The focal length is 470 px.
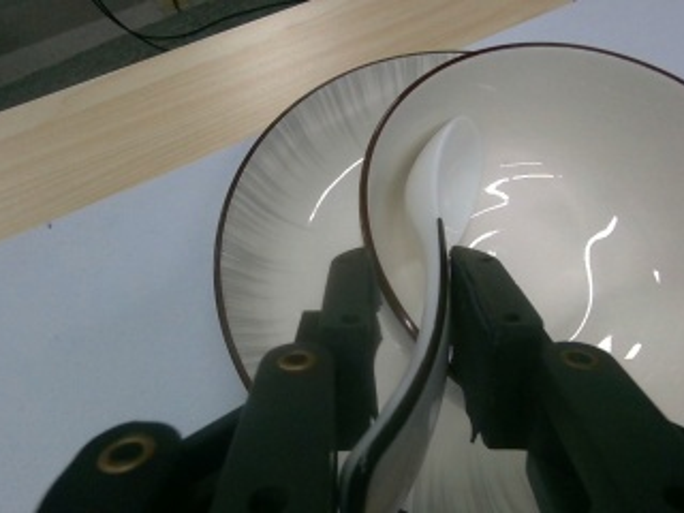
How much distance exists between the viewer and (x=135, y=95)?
263 millimetres

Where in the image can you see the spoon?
(434, 251)

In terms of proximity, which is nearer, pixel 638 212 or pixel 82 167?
pixel 638 212

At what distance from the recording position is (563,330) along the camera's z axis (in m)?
0.15

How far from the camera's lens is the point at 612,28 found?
0.25 metres

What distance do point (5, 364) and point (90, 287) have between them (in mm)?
37

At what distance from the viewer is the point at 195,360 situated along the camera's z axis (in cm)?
17.1

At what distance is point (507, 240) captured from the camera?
17.0 centimetres

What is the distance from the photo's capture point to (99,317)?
7.02 inches

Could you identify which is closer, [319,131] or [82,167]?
[319,131]

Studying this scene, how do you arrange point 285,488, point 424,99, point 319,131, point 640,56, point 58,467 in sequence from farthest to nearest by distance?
point 640,56
point 319,131
point 58,467
point 424,99
point 285,488

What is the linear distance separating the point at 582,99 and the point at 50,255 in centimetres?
20.7

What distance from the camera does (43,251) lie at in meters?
0.19

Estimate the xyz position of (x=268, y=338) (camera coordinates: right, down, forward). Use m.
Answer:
(-0.024, 0.027, 0.154)

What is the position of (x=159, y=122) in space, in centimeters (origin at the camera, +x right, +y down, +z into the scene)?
(-9.7, -7.1, 25.3)

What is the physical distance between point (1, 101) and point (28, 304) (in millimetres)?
1321

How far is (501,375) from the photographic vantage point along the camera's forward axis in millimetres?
68

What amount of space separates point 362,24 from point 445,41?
5.3 centimetres
